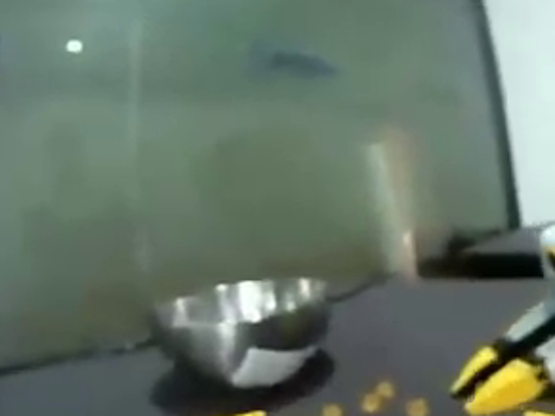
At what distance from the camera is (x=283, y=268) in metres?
0.901

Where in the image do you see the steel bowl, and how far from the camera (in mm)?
(245,327), 334 mm

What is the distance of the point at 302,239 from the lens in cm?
93.4

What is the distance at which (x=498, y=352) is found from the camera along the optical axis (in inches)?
11.38

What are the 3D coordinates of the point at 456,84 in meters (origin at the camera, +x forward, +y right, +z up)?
(1.334, 0.635, 0.465)

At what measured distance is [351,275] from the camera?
98.3 cm

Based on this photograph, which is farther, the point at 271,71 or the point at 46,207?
the point at 271,71

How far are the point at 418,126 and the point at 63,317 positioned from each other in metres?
1.092

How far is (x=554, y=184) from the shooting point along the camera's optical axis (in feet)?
4.401

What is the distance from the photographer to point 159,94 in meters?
0.780

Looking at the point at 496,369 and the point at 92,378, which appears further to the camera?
the point at 92,378

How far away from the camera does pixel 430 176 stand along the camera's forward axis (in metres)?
1.199

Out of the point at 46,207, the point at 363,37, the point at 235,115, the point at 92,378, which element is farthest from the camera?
the point at 363,37

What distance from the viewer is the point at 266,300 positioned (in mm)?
495

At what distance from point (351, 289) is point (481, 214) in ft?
2.618

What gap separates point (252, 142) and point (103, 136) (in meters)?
0.330

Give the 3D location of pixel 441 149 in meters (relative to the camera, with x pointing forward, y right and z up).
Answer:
(1.245, 0.532, 0.197)

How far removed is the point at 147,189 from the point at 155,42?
0.991 ft
